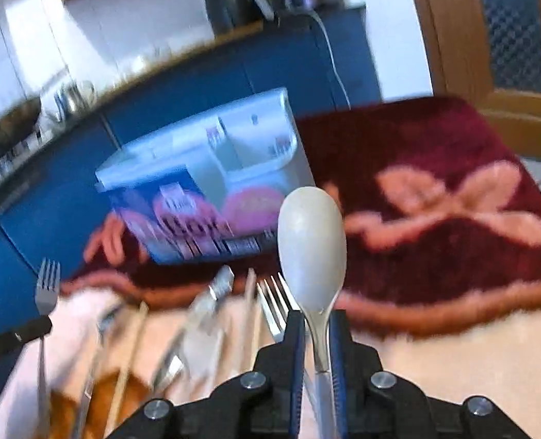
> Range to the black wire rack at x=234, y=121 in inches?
not in frame
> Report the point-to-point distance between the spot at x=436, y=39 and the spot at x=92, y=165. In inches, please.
54.2
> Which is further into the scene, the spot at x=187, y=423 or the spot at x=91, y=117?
spot at x=91, y=117
